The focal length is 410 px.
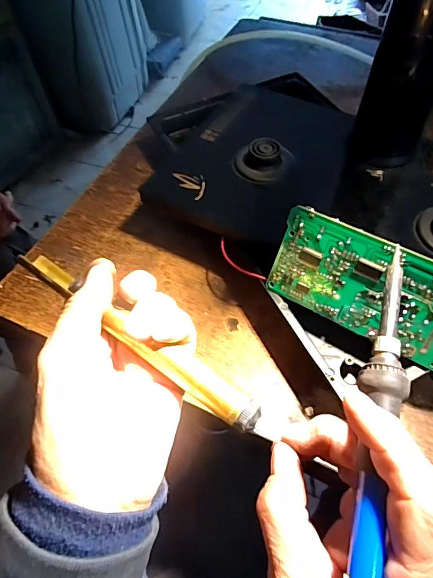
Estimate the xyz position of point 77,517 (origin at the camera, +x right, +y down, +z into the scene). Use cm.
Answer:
(-6.4, 10.4, 18.9)

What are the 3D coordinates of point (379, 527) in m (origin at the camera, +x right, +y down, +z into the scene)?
(0.066, 0.098, 0.169)

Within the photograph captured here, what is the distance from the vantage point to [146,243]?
0.395 meters

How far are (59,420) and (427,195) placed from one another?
33.2cm

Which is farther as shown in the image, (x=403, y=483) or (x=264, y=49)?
(x=264, y=49)

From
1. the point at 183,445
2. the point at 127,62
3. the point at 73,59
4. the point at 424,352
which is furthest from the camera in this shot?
the point at 127,62

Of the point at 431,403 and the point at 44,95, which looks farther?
the point at 44,95

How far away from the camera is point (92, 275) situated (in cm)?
24.0

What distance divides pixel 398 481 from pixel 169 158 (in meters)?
0.338

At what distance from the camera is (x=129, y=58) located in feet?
6.048

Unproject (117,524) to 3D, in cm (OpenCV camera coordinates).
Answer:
(-4.7, 11.1, 19.6)

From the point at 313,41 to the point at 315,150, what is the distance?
325mm

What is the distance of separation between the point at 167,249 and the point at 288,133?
0.162 meters

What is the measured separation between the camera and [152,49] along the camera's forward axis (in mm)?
2028

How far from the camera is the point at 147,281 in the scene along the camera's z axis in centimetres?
25.5

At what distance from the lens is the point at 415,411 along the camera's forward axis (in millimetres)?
299

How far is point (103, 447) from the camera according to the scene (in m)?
0.204

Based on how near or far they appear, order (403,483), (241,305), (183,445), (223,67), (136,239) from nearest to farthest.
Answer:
(403,483)
(241,305)
(136,239)
(183,445)
(223,67)

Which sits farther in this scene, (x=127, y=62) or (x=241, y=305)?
(x=127, y=62)

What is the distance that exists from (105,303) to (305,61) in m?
0.515

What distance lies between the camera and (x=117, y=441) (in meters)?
0.210

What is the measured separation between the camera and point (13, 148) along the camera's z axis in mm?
1673

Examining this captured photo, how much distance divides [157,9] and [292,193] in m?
2.201
